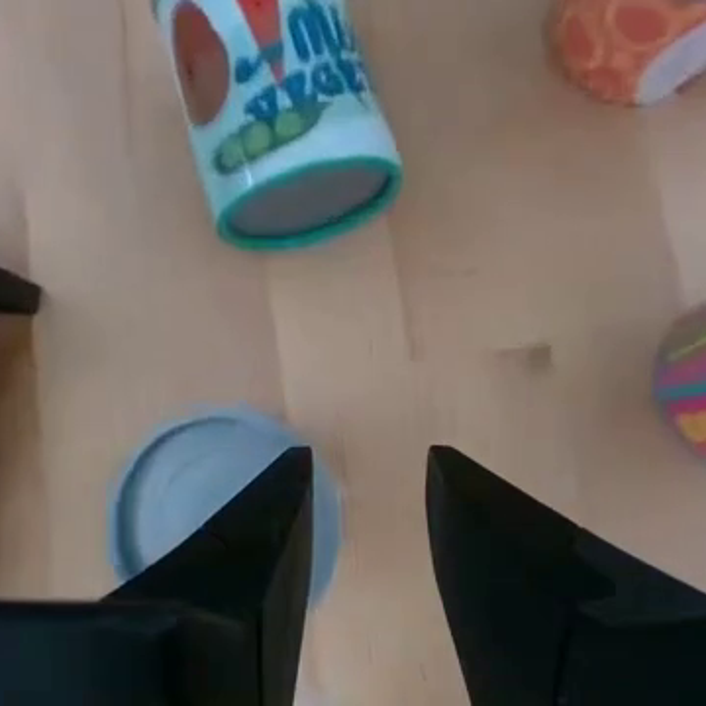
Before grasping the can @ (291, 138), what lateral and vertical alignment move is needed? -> Left 1.5 centimeters, up 5.3 centimeters.
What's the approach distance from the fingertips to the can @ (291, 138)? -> 8.9 centimeters.
